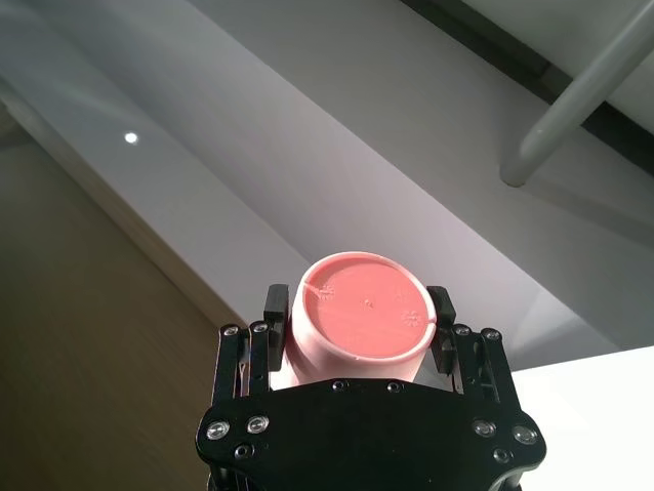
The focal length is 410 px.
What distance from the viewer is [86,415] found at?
37.92 inches

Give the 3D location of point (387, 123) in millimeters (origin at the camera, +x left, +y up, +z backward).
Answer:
(-104, 208, -690)

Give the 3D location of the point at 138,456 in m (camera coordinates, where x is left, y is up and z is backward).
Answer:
(0.445, -0.499, -0.944)

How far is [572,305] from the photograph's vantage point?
57.0cm

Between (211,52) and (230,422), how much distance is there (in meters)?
0.85

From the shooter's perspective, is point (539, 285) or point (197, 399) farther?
point (197, 399)

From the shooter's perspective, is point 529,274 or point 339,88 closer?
point 529,274

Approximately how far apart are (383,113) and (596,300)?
0.44m

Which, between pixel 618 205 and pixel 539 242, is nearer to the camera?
pixel 539 242

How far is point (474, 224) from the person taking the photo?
61.0 centimetres

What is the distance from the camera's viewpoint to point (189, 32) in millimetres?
812

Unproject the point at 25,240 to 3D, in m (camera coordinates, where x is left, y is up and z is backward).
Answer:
(0.857, 0.015, -1.140)

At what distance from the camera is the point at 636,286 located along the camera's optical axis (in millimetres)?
607

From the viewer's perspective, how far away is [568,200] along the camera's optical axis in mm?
669

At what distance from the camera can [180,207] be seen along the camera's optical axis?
1.15 metres

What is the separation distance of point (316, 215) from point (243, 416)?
0.83m

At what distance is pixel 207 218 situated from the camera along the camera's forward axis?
1144mm

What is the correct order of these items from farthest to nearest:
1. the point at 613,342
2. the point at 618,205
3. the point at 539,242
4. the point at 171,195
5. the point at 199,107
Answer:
the point at 171,195, the point at 199,107, the point at 618,205, the point at 539,242, the point at 613,342

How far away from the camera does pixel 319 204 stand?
89.1 centimetres

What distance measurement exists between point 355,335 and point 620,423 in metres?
0.38

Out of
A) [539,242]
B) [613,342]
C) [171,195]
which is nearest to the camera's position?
[613,342]

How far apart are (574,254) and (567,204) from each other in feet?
0.32

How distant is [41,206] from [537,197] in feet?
4.28
